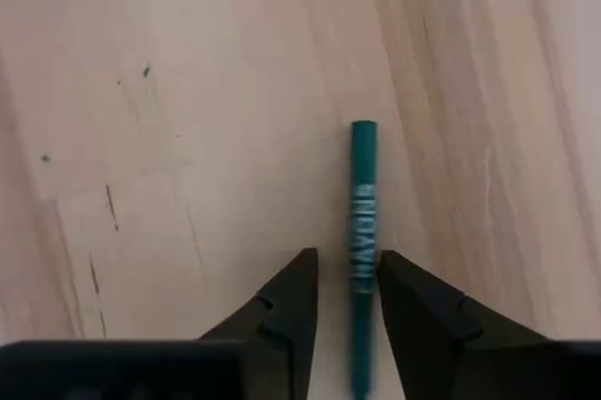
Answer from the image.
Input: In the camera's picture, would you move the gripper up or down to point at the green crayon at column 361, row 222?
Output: up
